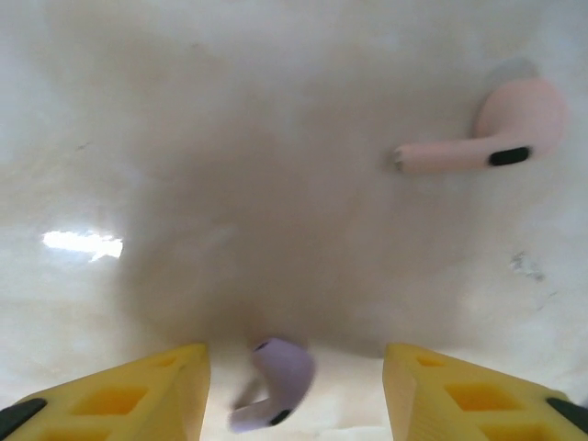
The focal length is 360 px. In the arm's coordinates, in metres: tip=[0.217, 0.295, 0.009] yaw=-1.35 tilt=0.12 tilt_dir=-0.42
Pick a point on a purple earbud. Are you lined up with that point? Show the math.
Purple earbud: at (280, 372)
Going straight down, the gripper lands at: (296, 360)
Gap right in the image ~ -0.005 m
Gap up in the image ~ 0.000 m
Image right, in the arm's axes = (cos(yaw), sin(yaw)) = (cos(-1.35), sin(-1.35)) = (0.219, -0.976)
Image up, in the arm's axes = (-sin(yaw), cos(yaw)) = (0.976, 0.219)
Move = gap right * image right + gap up * image up = -0.005 * (0.219, -0.976) + 0.000 * (0.976, 0.219) = (-0.001, 0.005) m
Goal = tip + move = (0.217, 0.295) + (-0.001, 0.005) = (0.216, 0.300) m
Length of the move = sqrt((-0.001)**2 + 0.005**2) = 0.005 m
Lined up (within 0.02 m)? 0.005 < 0.02, so yes
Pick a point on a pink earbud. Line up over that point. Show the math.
Pink earbud: at (514, 124)
Going straight down, the gripper lands at: (296, 360)
Gap right in the image ~ 0.041 m
Gap up in the image ~ 0.059 m
Image right, in the arm's axes = (cos(yaw), sin(yaw)) = (cos(-1.35), sin(-1.35)) = (0.219, -0.976)
Image up, in the arm's axes = (-sin(yaw), cos(yaw)) = (0.976, 0.219)
Move = gap right * image right + gap up * image up = 0.041 * (0.219, -0.976) + 0.059 * (0.976, 0.219) = (0.067, -0.027) m
Goal = tip + move = (0.217, 0.295) + (0.067, -0.027) = (0.284, 0.268) m
Length of the move = sqrt(0.067**2 + (-0.027)**2) = 0.072 m
Lined up before moving (within 0.02 m)? 0.072 >= 0.02, so no
